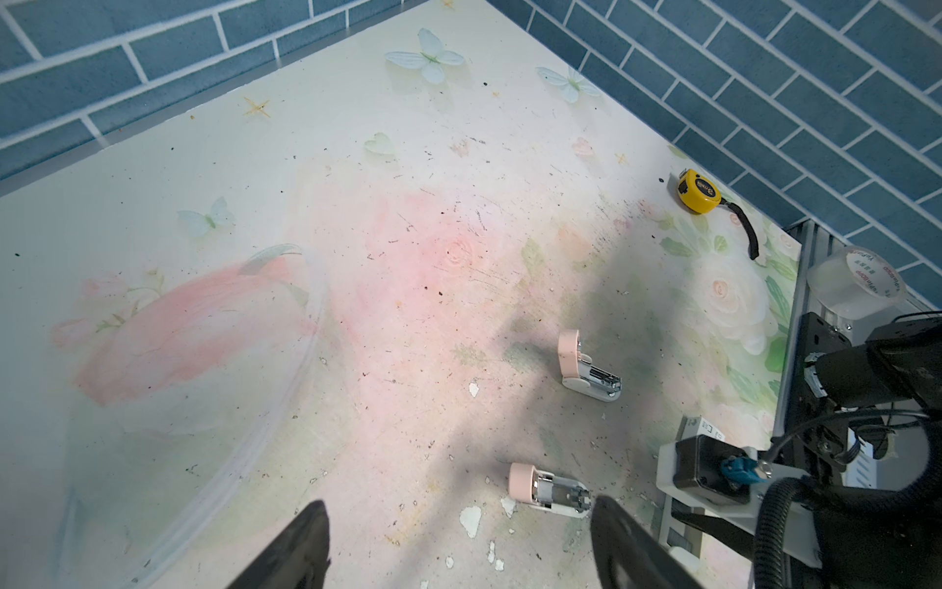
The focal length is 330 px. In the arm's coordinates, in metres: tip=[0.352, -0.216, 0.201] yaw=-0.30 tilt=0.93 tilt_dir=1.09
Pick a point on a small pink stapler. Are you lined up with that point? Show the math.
Small pink stapler: pixel (587, 379)
Where the gripper would land if it went straight down: (397, 498)
Gap right in the image ~ 0.174 m
Gap up in the image ~ 0.094 m
Image right, in the arm's axes = (cos(yaw), sin(yaw)) = (cos(-0.30), sin(-0.30)) = (0.955, -0.296)
Image up, in the arm's axes = (-sin(yaw), cos(yaw)) = (0.296, 0.955)
Move = gap right * image right + gap up * image up = 0.174 * (0.955, -0.296) + 0.094 * (0.296, 0.955) = (0.194, 0.038) m
Goal = tip + move = (0.352, -0.216) + (0.194, 0.038) = (0.546, -0.178) m
Distance to move = sqrt(0.194**2 + 0.038**2) = 0.198 m
Lined up (within 0.02 m)? 0.198 >= 0.02, so no
